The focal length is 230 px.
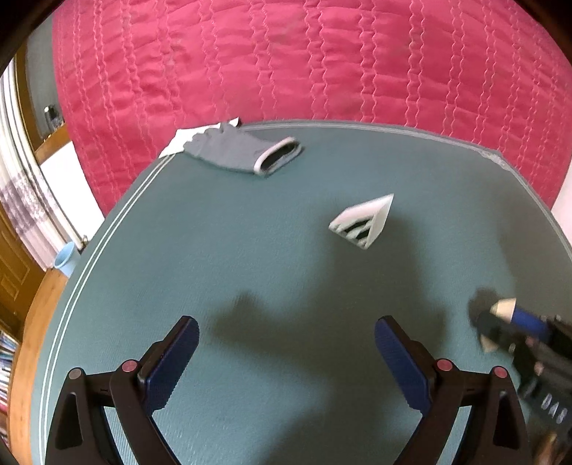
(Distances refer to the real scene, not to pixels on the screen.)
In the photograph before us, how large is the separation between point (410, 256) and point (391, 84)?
1.248 feet

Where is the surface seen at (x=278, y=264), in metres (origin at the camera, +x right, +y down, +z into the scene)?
(-0.006, 0.025, 0.177)

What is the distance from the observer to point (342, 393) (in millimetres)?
106

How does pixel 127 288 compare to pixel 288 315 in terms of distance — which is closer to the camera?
pixel 288 315

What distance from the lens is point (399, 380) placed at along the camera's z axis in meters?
0.070

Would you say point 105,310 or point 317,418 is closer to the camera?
point 317,418

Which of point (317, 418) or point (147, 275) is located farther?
point (147, 275)

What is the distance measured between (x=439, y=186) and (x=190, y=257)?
304 mm

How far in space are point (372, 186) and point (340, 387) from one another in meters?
0.209

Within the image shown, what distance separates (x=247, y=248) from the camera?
0.629ft

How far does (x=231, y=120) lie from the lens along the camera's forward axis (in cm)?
42.7

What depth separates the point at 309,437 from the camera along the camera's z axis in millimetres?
88

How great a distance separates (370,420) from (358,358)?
0.042 m

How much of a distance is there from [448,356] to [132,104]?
682mm

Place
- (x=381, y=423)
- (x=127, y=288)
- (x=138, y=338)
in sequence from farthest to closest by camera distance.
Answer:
(x=127, y=288)
(x=138, y=338)
(x=381, y=423)

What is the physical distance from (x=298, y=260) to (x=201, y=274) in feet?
0.266

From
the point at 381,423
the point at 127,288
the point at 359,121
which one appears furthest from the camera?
the point at 359,121

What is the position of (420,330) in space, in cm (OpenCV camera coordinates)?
(9.4, 6.6, 12.6)

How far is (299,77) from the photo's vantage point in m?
0.364

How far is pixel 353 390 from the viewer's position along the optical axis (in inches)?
4.17

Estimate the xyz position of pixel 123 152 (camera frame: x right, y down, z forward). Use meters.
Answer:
(-0.432, -0.226, 0.468)

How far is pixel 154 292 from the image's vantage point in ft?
0.543

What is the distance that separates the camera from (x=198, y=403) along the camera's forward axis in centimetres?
10.4
